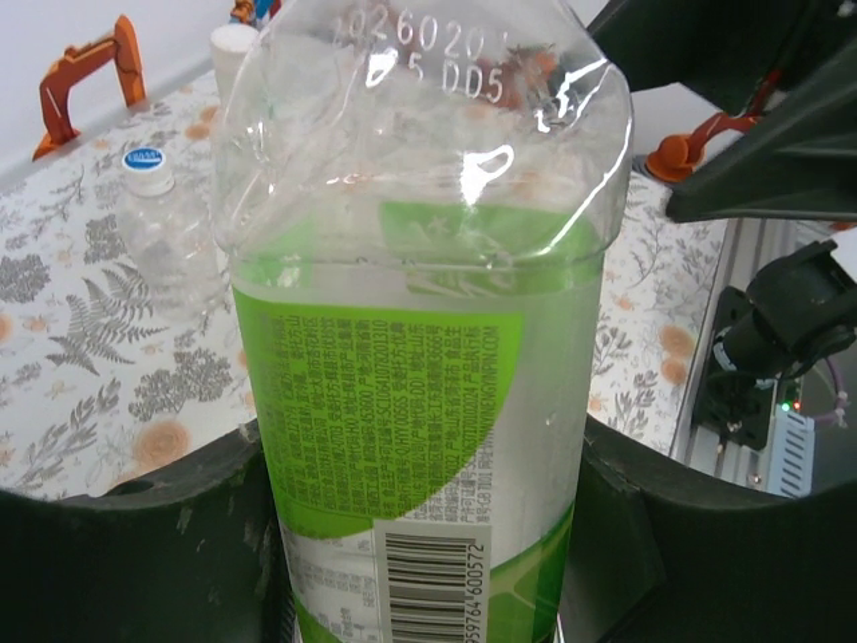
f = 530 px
Q1. If the box drawn around the barcode located at (433, 575) is expanded until it covers the white cap located at (147, 168) too, which vertical edge of the box stays where it was, the right or left one?
[A] left [B] right
A1. B

Q2. Someone ordered these by distance from the lens, farthest first: the barcode located at (433, 575), then the bottle located at (162, 220). Is that correct or wrong?
[A] correct [B] wrong
A2. B

Q3. Which of the image's two halves, right or left, should you print if you want the bottle located at (162, 220) out of the print?
[A] left [B] right
A3. B

Q4. A bar sliding in from the left side of the image would reach which one last, the white cap located at (147, 168) or the barcode located at (433, 575)?
[A] the white cap [B] the barcode
A4. B

